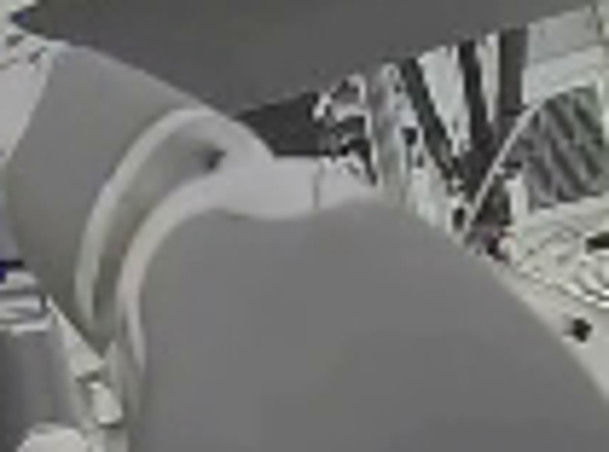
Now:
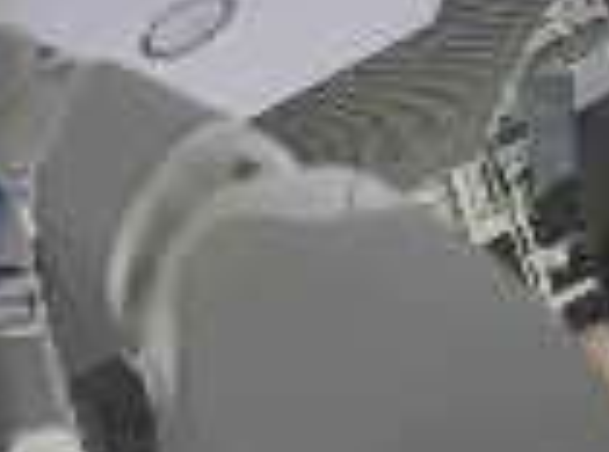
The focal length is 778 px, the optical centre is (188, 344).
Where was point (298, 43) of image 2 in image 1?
out of view
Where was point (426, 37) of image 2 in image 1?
out of view
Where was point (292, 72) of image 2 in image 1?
out of view
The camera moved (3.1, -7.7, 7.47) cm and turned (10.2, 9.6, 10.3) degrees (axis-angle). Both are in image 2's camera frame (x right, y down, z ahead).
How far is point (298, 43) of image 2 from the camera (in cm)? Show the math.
In image 1: out of view, so can't triangulate
Depth by eye ≈ 21.4 cm
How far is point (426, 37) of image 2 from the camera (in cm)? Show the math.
In image 1: out of view, so can't triangulate
Depth by eye ≈ 27.9 cm
